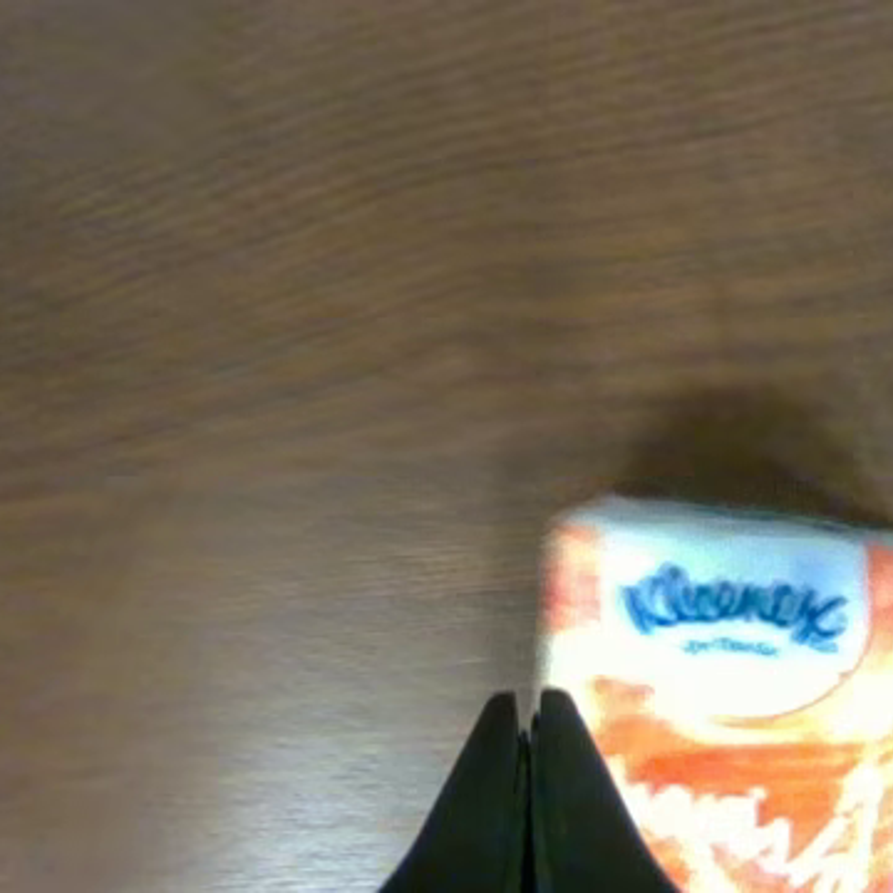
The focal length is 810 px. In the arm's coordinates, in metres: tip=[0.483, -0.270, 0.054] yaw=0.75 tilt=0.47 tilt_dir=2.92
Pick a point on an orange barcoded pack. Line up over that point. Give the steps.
Orange barcoded pack: pixel (742, 621)
Spot straight below the gripper: (574, 668)
Offset right in the image ≈ 0.024 m
Offset up in the image ≈ 0.009 m
Image right, in the arm's axes = (cos(yaw), sin(yaw)) = (cos(0.75), sin(0.75)) = (0.732, 0.682)
Image up, in the arm's axes = (-sin(yaw), cos(yaw)) = (-0.682, 0.732)
Move = offset right · image right + offset up · image up = 0.024 · (0.732, 0.682) + 0.009 · (-0.682, 0.732) = (0.011, 0.023) m
New position = tip + move = (0.483, -0.270) + (0.011, 0.023) = (0.494, -0.247) m
Distance to move = √(0.011² + 0.023²) = 0.025 m
Lined up to begin with (within 0.02 m)? 0.025 ≥ 0.02, so no
